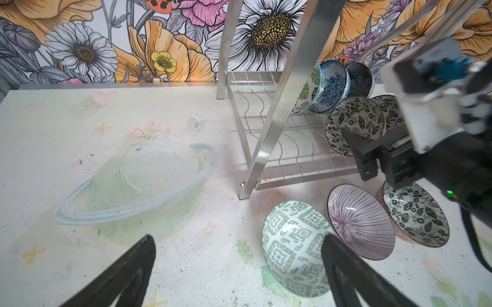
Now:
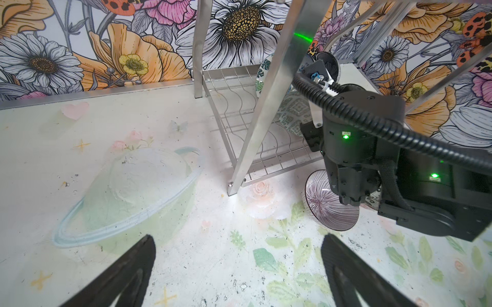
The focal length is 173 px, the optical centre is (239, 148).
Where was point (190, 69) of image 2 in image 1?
[215, 72]
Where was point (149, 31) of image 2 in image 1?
[182, 31]
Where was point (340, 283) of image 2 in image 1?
on the gripper
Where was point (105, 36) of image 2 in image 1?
[142, 31]
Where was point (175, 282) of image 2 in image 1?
[168, 286]
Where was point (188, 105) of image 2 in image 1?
[210, 104]
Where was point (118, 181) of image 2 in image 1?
[129, 167]
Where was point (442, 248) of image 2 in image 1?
out of view
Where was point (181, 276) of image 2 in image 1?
[176, 280]
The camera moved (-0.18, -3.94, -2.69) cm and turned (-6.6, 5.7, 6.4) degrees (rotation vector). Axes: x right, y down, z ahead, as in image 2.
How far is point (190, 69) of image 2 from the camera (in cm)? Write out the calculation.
Match in image 1: (215, 72)
Lens distortion: small, but non-square pixels can throw off triangulation
Estimated depth ≈ 50.2 cm
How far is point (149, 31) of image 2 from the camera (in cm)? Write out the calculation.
Match in image 1: (182, 31)
Lens distortion: small, but non-square pixels can throw off triangulation
Estimated depth ≈ 38.8 cm
